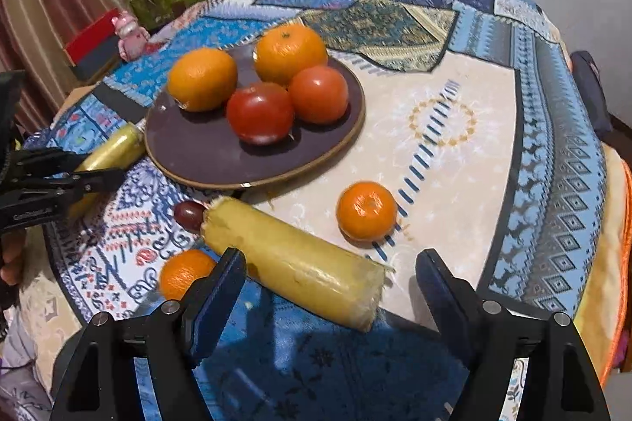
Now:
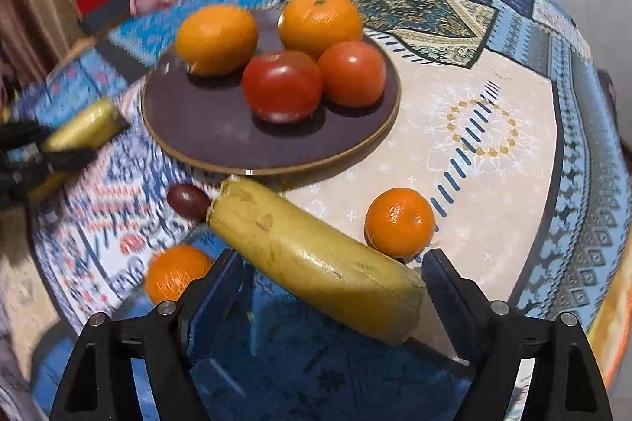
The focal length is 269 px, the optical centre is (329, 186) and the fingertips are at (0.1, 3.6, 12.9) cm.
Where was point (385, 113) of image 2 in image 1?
[351, 124]
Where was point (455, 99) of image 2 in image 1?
[415, 102]
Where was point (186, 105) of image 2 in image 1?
[182, 138]
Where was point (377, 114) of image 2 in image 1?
[345, 126]
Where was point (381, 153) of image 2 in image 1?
[350, 158]
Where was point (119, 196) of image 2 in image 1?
[132, 219]
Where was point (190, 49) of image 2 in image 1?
[181, 90]
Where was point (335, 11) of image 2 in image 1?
[300, 41]
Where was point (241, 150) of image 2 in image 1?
[232, 170]
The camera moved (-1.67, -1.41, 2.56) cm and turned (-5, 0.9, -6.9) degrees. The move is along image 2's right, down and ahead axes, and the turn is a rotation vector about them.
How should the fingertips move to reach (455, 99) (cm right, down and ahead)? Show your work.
Match in image 1: (415, 102)
Lens distortion: too large to triangulate
Depth by eye ≈ 18.2 cm
Right of the camera ≈ 9.6 cm
Down from the camera ≈ -6.6 cm
Offset = (right, down, depth) - fingertips = (9.6, -6.6, 18.2) - (0.1, 3.6, 12.9) = (9.5, -10.2, 5.3) cm
If I closed now, would that point be between the fingertips? no
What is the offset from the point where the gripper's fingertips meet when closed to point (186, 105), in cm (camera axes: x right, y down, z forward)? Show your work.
Match in image 1: (182, 138)
Lens distortion: too large to triangulate
Depth by eye ≈ 16.9 cm
Right of the camera ≈ -10.4 cm
Down from the camera ≈ -5.8 cm
Offset = (right, down, depth) - fingertips = (-10.4, -5.8, 16.9) - (0.1, 3.6, 12.9) = (-10.5, -9.4, 4.0) cm
If I closed now, would that point be between the fingertips? no
